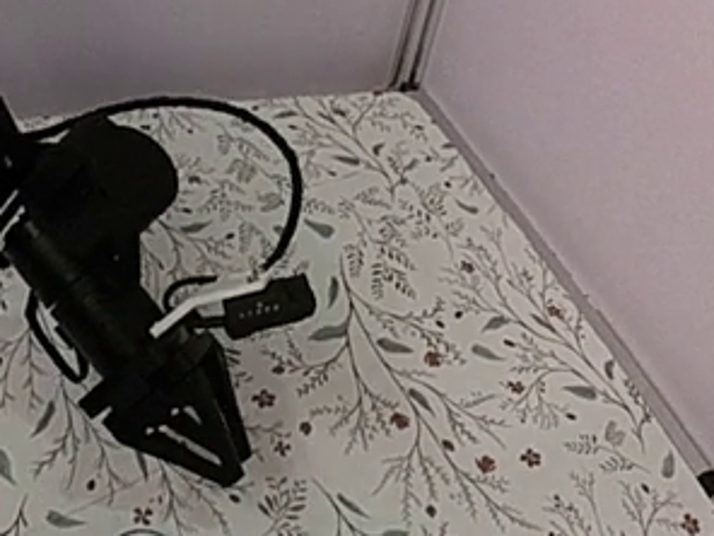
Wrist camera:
<question>What's the z-distance of the spot at pixel (334,404) from the camera?</question>
<answer>62.5 centimeters</answer>
<question>What's the z-distance of the spot at pixel (3,500) from the camera?</question>
<answer>49.7 centimeters</answer>
<question>What's the z-distance of the spot at pixel (599,300) from the camera?</question>
<answer>78.3 centimeters</answer>
<question>What's the z-distance of the spot at pixel (486,430) from the camera?</question>
<answer>63.5 centimeters</answer>
<question>What's the z-distance of the spot at pixel (524,322) from the camera?</question>
<answer>73.6 centimeters</answer>
